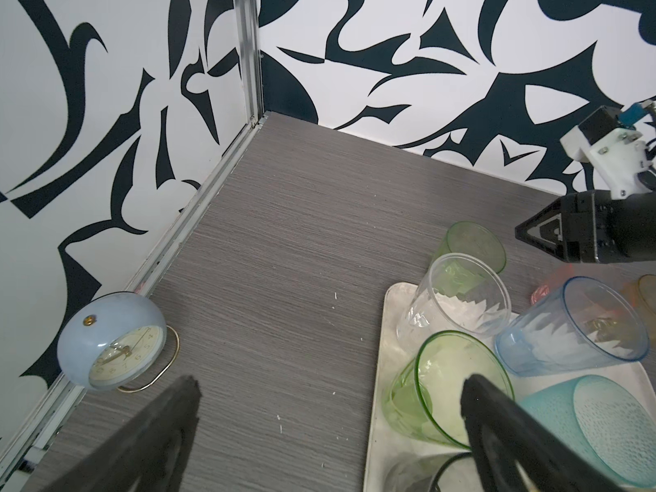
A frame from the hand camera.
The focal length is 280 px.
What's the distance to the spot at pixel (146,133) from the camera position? 37.0 cm
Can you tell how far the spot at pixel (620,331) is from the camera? 28.5 cm
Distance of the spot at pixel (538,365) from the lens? 32.4 cm
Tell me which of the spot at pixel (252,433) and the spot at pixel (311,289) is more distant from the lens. The spot at pixel (311,289)
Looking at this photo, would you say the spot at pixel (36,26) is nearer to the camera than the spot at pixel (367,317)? Yes
